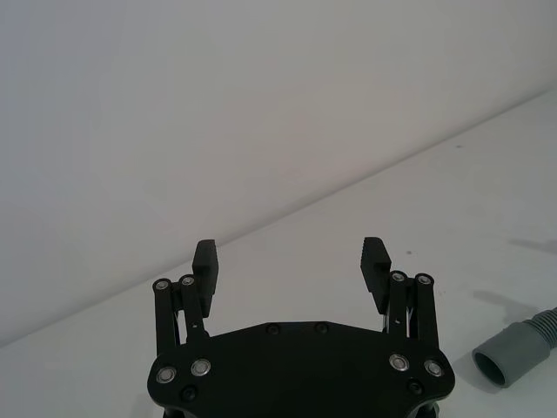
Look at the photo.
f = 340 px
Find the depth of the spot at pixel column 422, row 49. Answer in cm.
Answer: 44.7 cm
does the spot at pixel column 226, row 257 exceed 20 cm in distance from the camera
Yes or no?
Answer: Yes
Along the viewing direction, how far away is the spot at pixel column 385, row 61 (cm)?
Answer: 42.5 cm
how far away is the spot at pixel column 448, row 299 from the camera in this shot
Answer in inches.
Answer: 11.0 in
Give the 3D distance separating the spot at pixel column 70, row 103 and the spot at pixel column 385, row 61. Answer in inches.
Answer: 13.9 in
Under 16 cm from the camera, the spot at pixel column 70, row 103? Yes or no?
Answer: No
